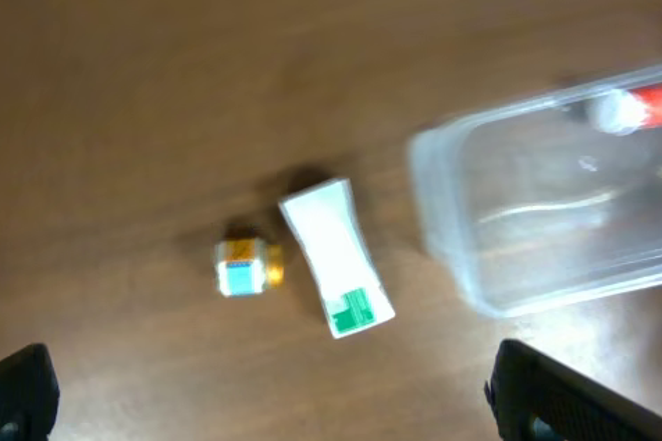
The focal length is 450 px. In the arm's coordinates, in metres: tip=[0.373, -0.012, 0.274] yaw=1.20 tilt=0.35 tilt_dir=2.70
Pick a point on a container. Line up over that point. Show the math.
Container: at (572, 210)
Going straight down, the gripper lands at: (269, 210)
Offset right in the picture ≈ 0.260 m
Offset up in the picture ≈ 0.001 m
Picture right, in the arm's axes = (cos(yaw), sin(yaw)) = (cos(1.20), sin(1.20)) = (0.362, 0.932)
Picture up, in the arm's axes = (-sin(yaw), cos(yaw)) = (-0.932, 0.362)
Move = offset right · picture right + offset up · picture up = 0.260 · (0.362, 0.932) + 0.001 · (-0.932, 0.362) = (0.093, 0.243) m
New position = tip + move = (0.373, -0.012) + (0.093, 0.243) = (0.466, 0.231) m
Length of the move = √(0.093² + 0.243²) = 0.260 m
Already lined up (within 0.02 m)? 0.260 ≥ 0.02, so no
